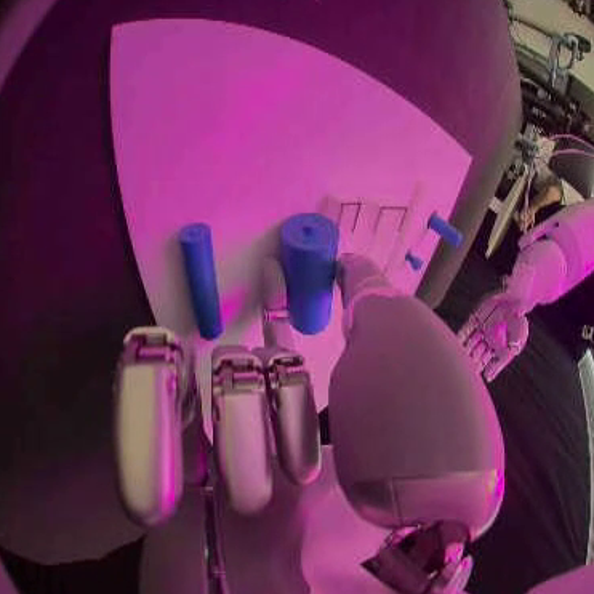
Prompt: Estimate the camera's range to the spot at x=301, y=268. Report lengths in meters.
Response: Depth: 0.126 m.

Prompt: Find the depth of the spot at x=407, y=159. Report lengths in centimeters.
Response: 16.5 cm from the camera.

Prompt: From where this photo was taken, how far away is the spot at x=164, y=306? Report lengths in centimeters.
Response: It's 10.5 cm away.

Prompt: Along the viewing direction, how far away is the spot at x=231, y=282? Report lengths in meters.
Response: That's 0.127 m.

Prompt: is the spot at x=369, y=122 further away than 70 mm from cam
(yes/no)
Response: yes

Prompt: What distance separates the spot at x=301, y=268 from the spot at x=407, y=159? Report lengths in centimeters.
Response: I'd say 13.3 cm.

